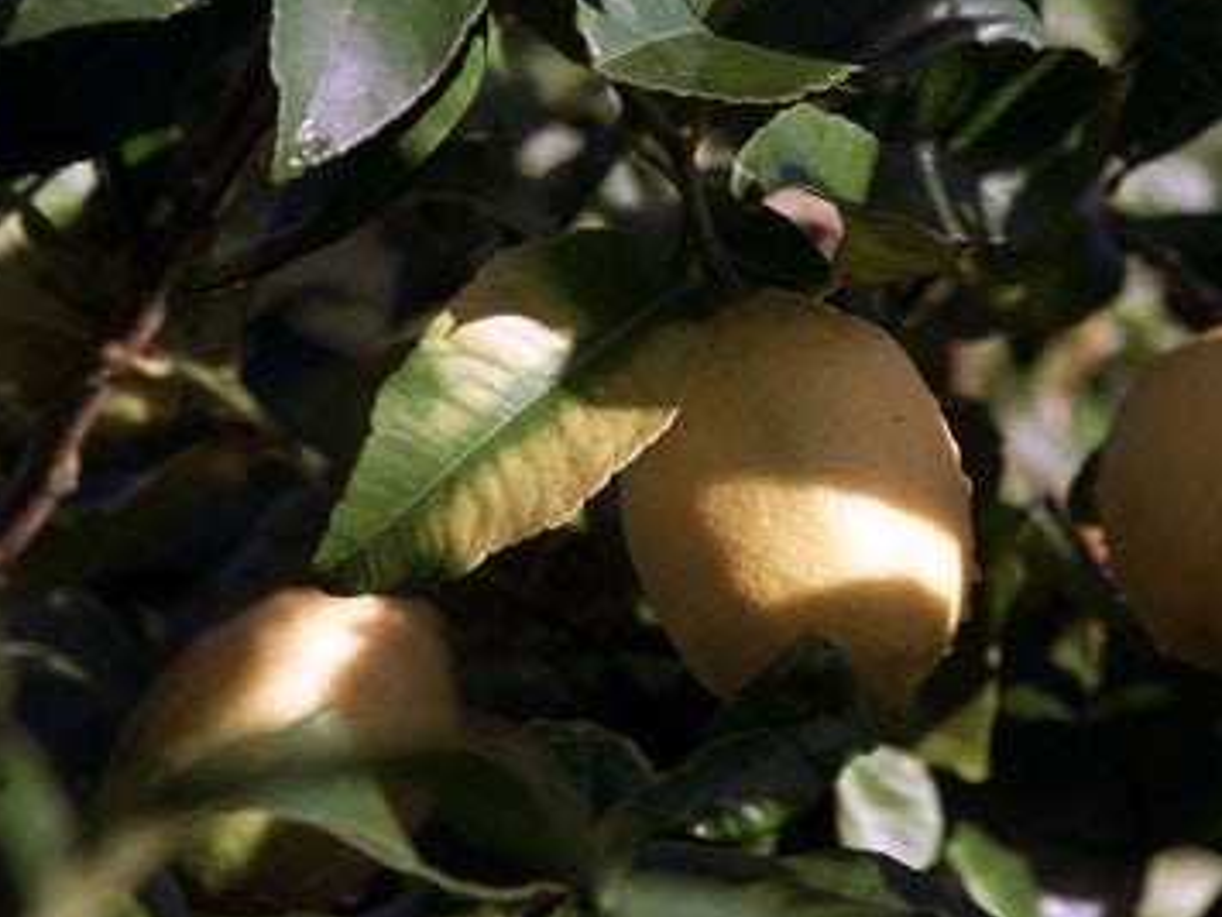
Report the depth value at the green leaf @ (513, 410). I'd estimate 30.9 inches.
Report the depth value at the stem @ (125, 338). I'd estimate 36.6 inches.
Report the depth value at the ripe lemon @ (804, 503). I'd estimate 30.7 inches.
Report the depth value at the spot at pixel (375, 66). I'd estimate 29.8 inches.
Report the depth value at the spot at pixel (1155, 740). I'd estimate 39.9 inches.
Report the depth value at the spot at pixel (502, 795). I'd estimate 26.0 inches.
